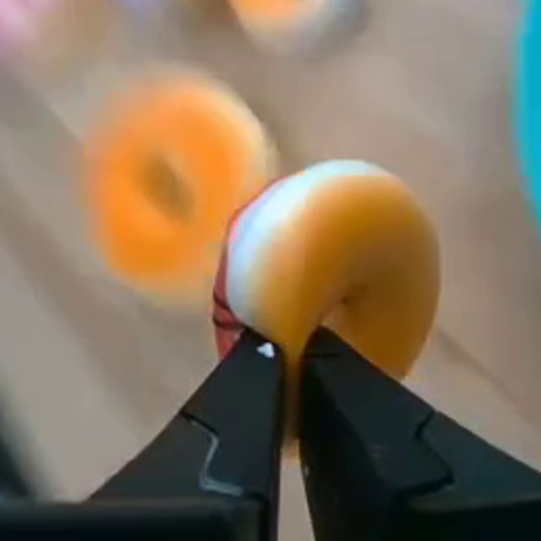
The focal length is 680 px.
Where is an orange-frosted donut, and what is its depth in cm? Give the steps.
Position in the image: (180, 155)
Opposite edges: (114, 270), (220, 85)
Apparent size = sqrt((220 - 114)**2 + (270 - 85)**2) = 213 px
Real size ~ 7.9 cm
Distance = focal length * real size / apparent size = 680 * 7.9 / 213 = 25.2 cm
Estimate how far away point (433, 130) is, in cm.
21.0
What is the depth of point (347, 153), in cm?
23.0
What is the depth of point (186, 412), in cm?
7.5
